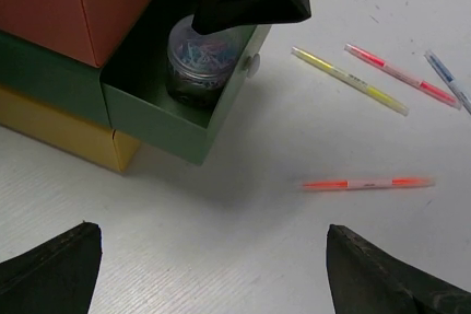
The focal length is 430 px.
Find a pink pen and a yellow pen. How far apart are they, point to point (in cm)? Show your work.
Pink pen: pixel (355, 50), depth ~ 52.7 cm
Yellow pen: pixel (306, 56), depth ~ 51.3 cm
Difference across the image ~ 6.4 cm
Depth difference = 52.7 - 51.3 = 1.4 cm
Straight-line distance = sqrt(difference across the image**2 + depth difference**2) = sqrt(6.4**2 + 1.4**2) = 6.6 cm
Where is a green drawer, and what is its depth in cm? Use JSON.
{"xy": [121, 94], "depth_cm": 29.9}
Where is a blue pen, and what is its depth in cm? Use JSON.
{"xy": [437, 66], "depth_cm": 52.8}
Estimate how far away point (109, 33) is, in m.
0.281
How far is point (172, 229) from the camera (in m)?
0.402
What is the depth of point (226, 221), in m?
0.411
